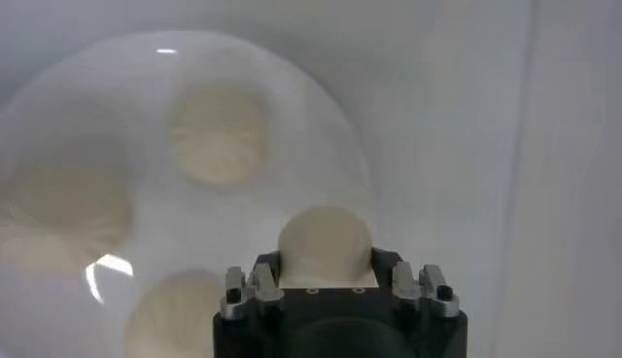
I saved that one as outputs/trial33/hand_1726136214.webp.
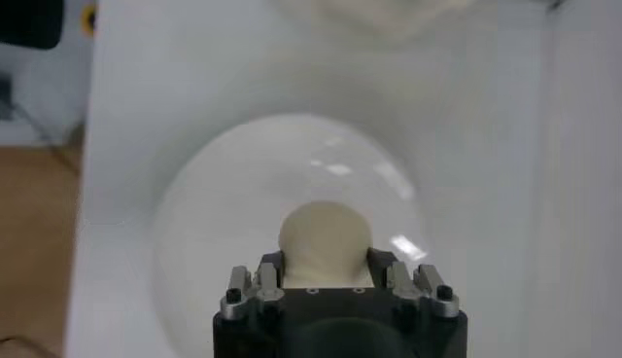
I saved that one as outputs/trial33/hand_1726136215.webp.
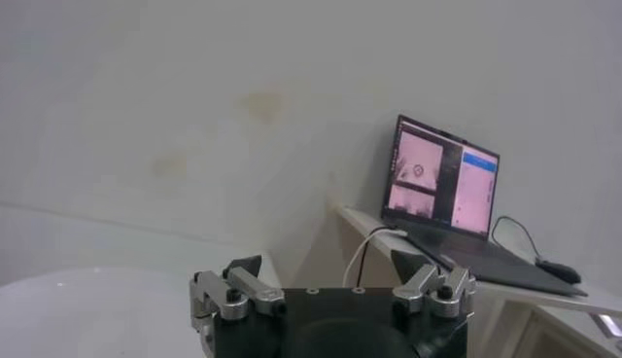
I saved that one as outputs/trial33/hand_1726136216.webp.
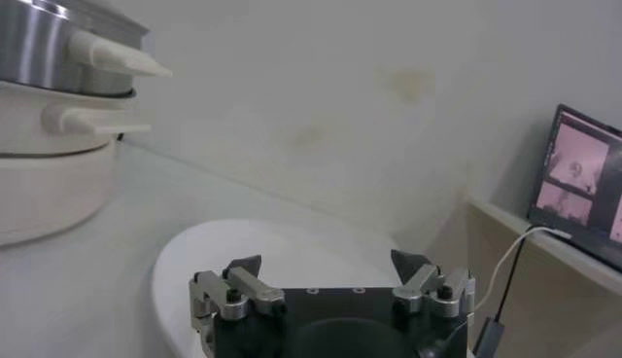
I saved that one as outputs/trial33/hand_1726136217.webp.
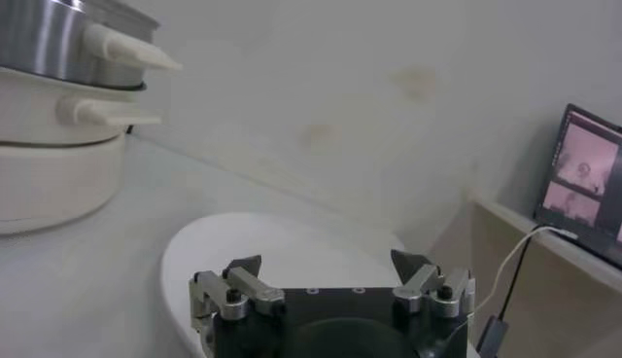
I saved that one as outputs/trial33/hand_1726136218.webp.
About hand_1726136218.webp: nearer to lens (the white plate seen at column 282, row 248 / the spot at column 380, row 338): the spot at column 380, row 338
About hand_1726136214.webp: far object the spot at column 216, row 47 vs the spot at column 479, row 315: the spot at column 479, row 315
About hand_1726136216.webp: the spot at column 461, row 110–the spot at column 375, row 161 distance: 29.0 cm
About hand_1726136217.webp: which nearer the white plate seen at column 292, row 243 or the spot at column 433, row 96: the white plate seen at column 292, row 243
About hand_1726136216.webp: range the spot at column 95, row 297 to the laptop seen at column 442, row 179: 75.3 cm
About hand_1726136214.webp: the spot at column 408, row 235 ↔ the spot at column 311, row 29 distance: 22.0 cm
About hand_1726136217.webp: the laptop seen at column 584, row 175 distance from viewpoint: 68.6 cm
